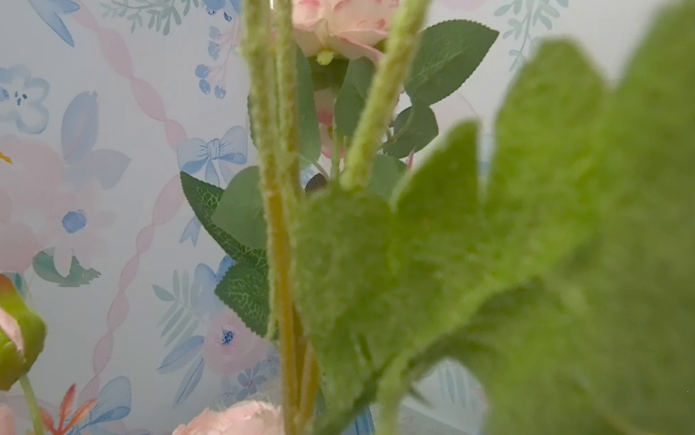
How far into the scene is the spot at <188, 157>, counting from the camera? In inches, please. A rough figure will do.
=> ~28 inches
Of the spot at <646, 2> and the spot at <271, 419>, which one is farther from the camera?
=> the spot at <646, 2>
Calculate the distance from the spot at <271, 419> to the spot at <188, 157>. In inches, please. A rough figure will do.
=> ~24 inches
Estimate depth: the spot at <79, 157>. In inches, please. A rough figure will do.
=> ~23 inches
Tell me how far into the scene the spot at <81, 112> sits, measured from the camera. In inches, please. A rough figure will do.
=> ~23 inches
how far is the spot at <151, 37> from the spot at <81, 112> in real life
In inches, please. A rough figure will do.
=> ~6 inches
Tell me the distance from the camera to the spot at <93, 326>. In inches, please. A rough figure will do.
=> ~25 inches
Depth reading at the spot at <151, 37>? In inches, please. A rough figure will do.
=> ~25 inches
